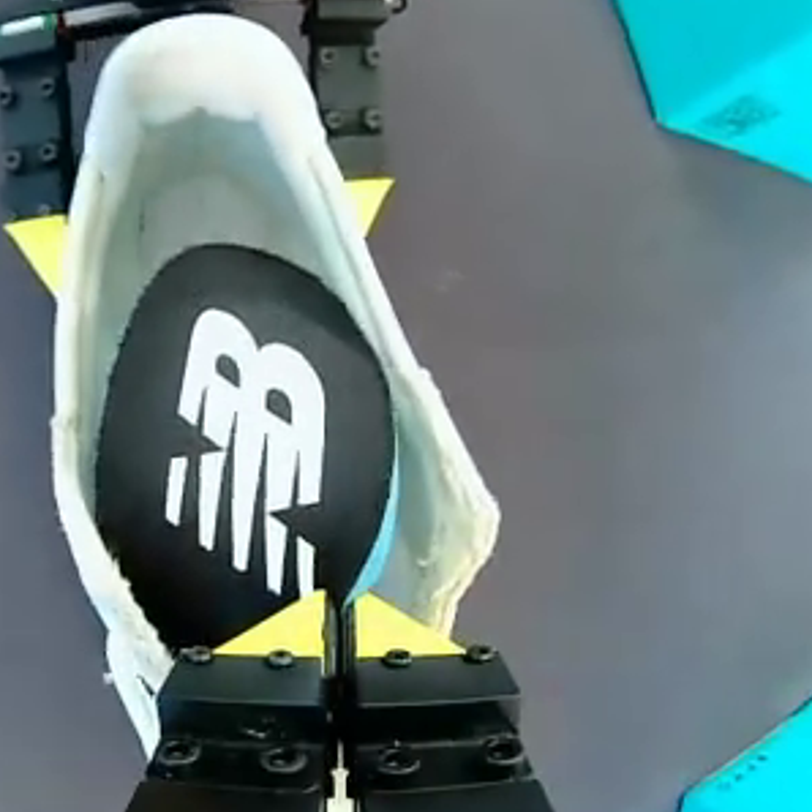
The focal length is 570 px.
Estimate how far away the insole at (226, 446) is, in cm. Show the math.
True size ≈ 6.5 cm
Opposite edges: (99, 446), (393, 446)
Apparent size = 393 - 99 = 294 px
Depth = focal length · true size / apparent size = 570 · 6.5 / 294 = 12.6 cm
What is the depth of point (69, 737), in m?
0.177
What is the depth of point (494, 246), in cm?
23.7
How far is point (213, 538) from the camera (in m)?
0.118
